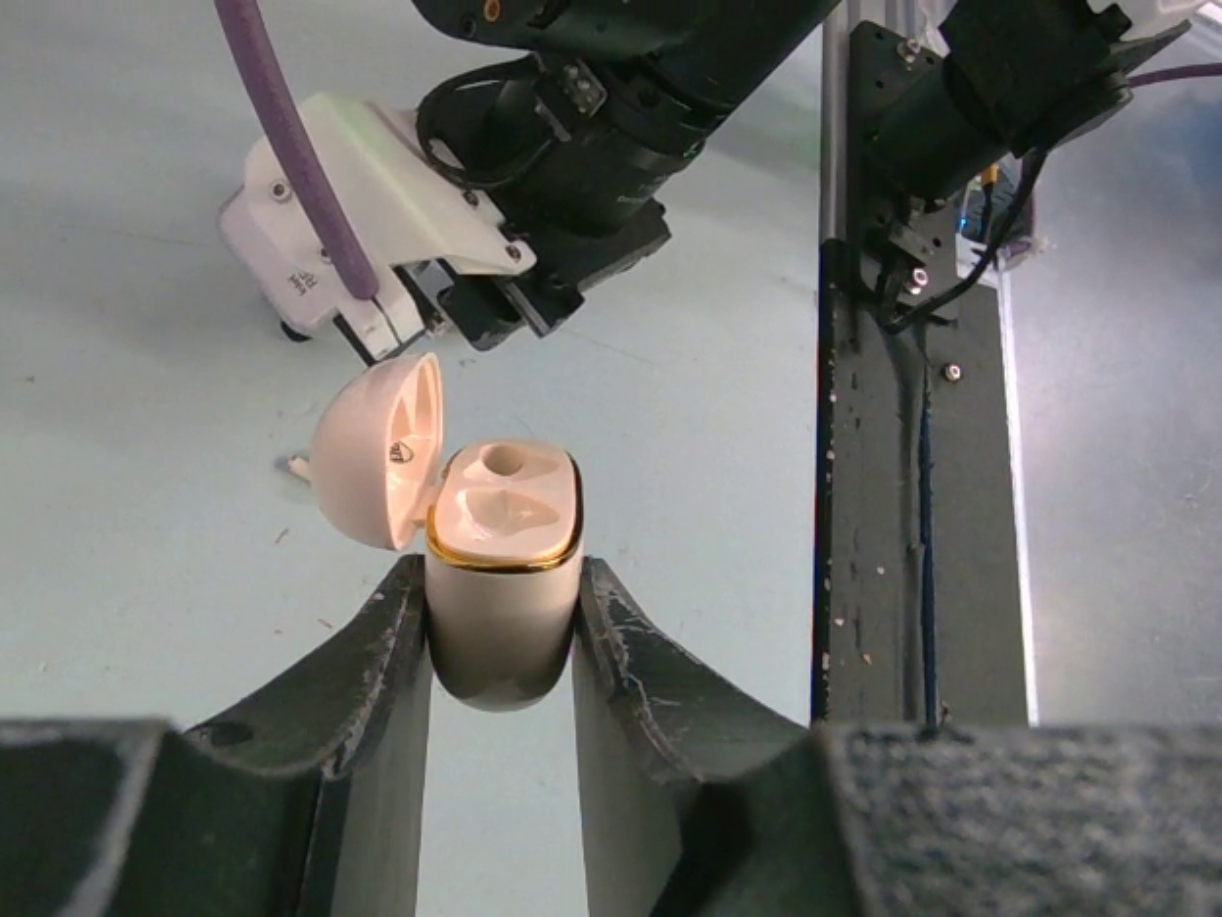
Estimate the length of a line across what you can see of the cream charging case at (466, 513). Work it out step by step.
True span ~ 5.0 cm
Endpoints: (366, 370), (565, 654)
Span in the image = sqrt((565 - 366)**2 + (654 - 370)**2) = 347 px
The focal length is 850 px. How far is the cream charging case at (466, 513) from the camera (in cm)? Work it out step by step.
Distance from the camera = focal length * true span / span in the image = 850 * 5.0 / 347 = 12.2 cm
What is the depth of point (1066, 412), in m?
0.492
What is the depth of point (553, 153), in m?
0.243
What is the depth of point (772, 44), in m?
0.215
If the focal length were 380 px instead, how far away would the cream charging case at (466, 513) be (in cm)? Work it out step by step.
Distance from the camera = focal length * true span / span in the image = 380 * 5.0 / 347 = 5.5 cm
